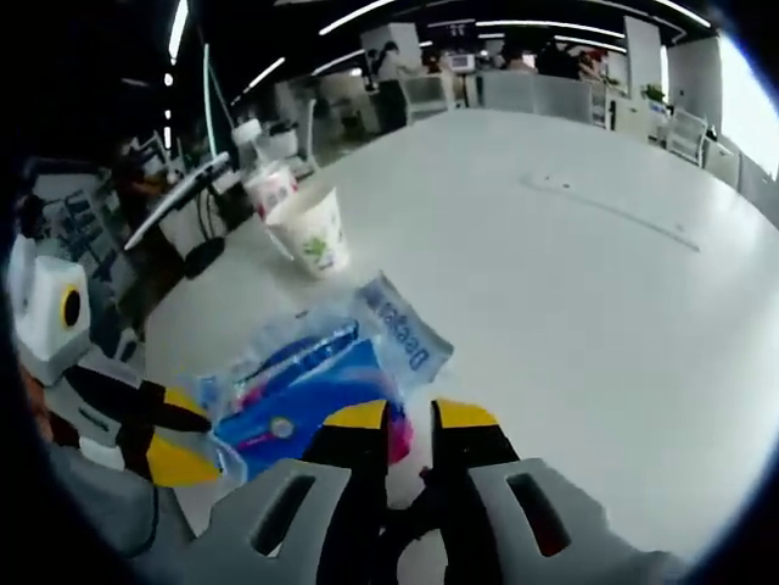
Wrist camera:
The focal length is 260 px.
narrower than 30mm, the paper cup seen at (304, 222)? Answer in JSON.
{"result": false}
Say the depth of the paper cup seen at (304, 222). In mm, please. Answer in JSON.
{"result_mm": 208}
